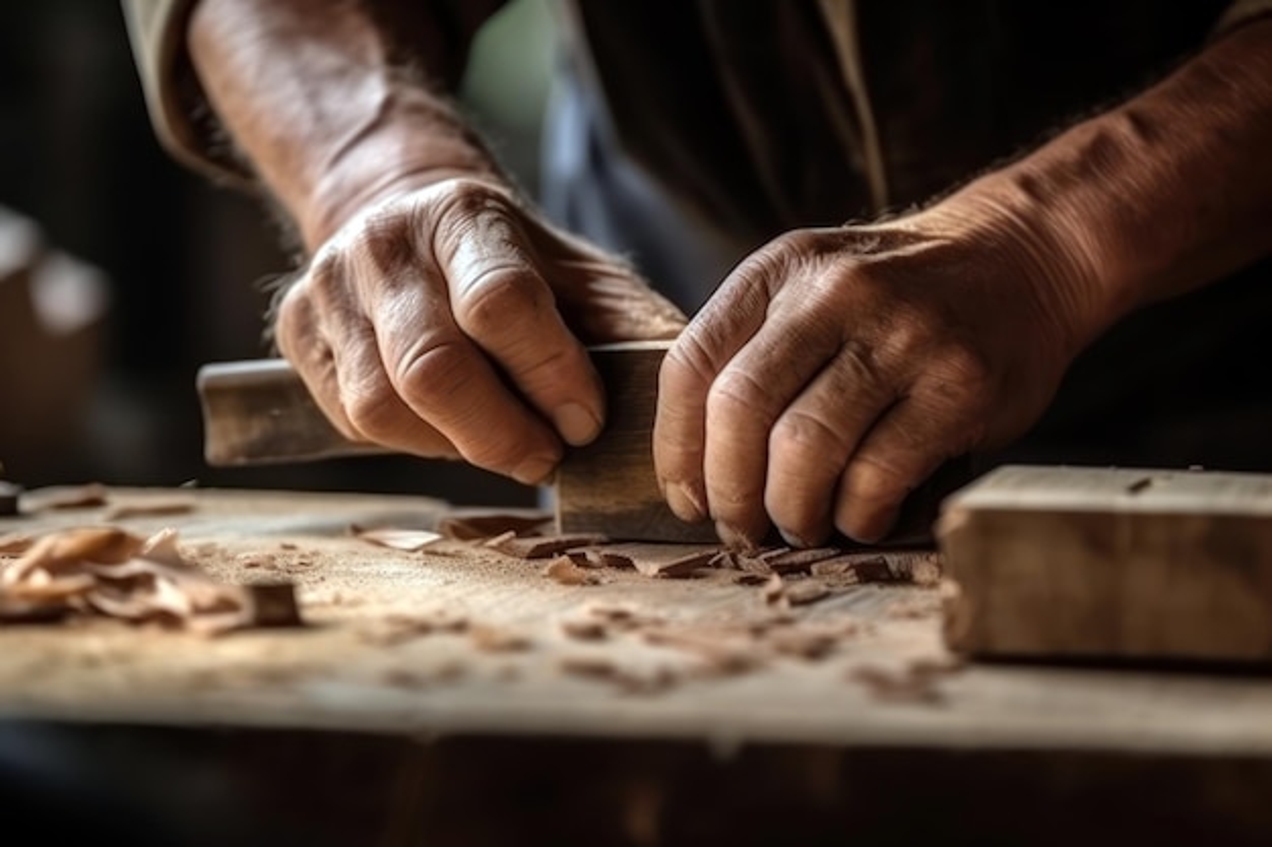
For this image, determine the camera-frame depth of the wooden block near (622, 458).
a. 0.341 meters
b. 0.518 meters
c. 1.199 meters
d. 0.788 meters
d.

